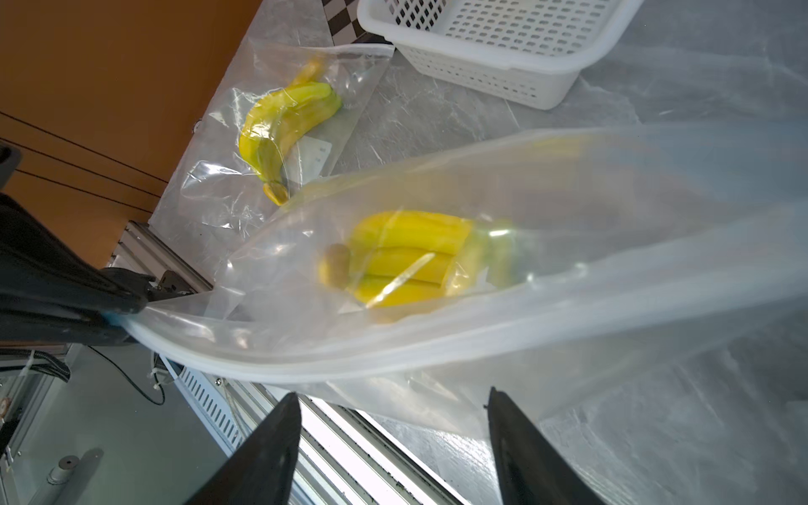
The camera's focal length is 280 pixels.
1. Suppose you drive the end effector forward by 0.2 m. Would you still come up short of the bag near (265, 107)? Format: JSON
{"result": true}
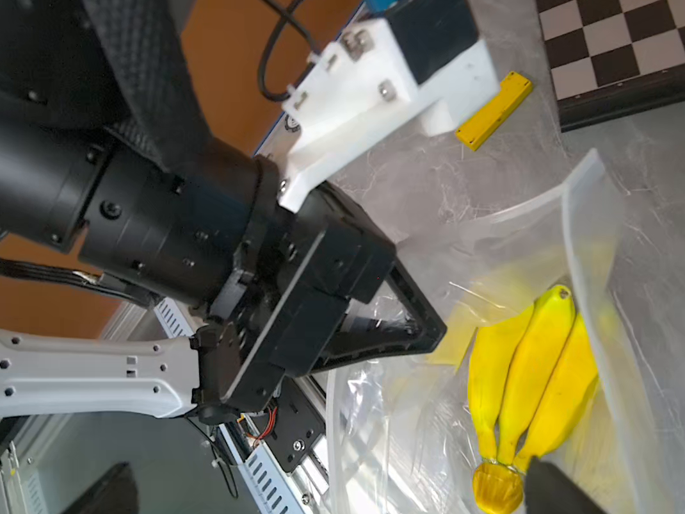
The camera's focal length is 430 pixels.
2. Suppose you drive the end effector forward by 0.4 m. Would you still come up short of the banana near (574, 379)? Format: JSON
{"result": false}
